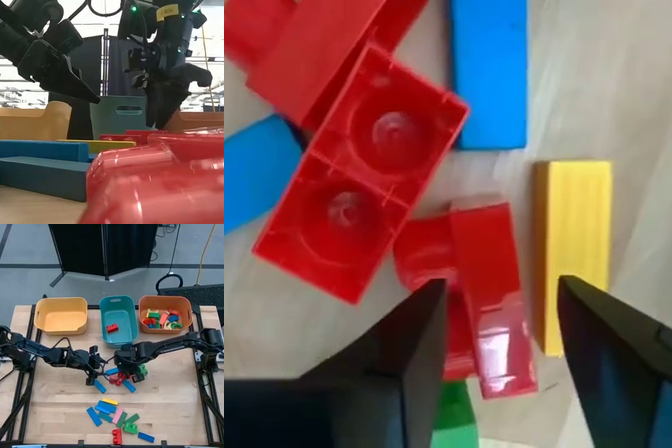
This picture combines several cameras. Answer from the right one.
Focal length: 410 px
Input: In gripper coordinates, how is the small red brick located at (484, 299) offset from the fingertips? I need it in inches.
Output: You'd move 0.1 inches to the left, 0.4 inches down and 0.5 inches forward.
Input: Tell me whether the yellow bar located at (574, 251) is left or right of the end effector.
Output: right
